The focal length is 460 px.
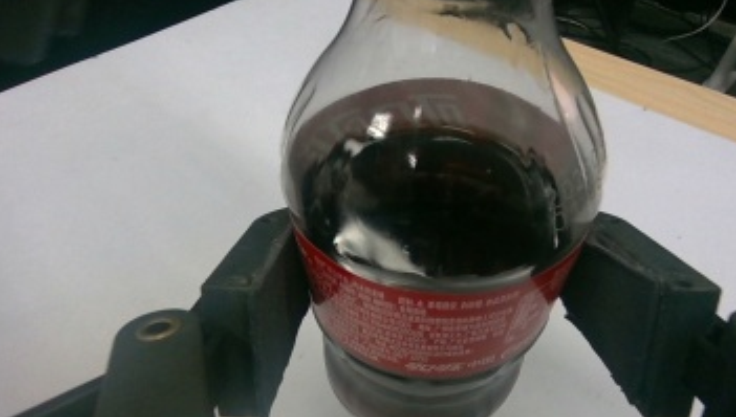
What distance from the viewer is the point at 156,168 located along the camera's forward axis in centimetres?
31.9

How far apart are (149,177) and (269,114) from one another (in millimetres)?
97

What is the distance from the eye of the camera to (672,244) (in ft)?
0.81

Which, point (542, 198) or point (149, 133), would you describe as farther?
point (149, 133)

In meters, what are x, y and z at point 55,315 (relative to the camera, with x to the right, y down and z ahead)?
(-0.160, 0.055, 0.242)

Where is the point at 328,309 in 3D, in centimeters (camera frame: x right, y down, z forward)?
(-0.7, 1.8, 8.4)

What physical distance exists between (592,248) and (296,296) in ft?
0.19

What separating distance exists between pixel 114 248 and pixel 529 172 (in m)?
0.27

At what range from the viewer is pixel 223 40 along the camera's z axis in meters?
0.45

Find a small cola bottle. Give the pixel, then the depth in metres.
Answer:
[437,221], 0.066 metres

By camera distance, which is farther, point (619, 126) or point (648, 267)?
point (619, 126)

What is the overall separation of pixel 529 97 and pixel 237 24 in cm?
46.4

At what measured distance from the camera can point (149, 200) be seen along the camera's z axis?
0.30 meters

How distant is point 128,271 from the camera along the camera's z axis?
0.26 meters

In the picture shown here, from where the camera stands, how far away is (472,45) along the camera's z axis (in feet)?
0.20

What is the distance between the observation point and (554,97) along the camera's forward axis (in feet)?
0.21

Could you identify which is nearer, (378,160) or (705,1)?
(378,160)

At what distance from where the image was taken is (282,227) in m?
0.09
